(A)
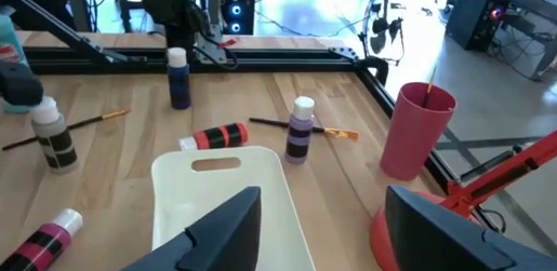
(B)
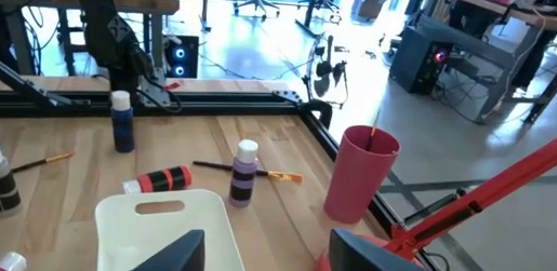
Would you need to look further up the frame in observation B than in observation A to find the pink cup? no
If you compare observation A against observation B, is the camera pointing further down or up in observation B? up
